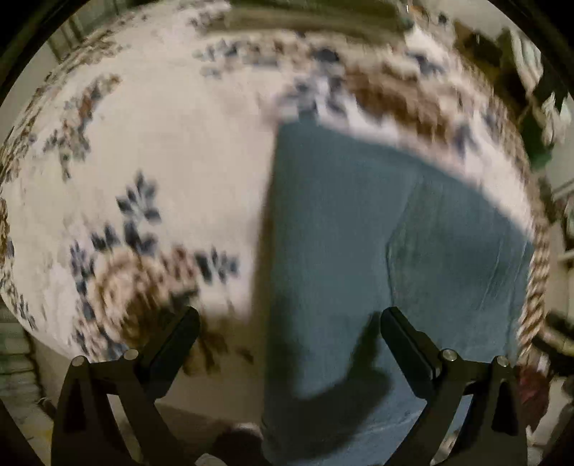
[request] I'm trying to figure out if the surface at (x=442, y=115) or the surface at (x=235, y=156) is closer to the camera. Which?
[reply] The surface at (x=235, y=156) is closer.
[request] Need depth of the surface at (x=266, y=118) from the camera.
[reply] The surface at (x=266, y=118) sits about 181 millimetres away.
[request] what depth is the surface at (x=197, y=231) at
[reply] Somewhere near 165 millimetres.
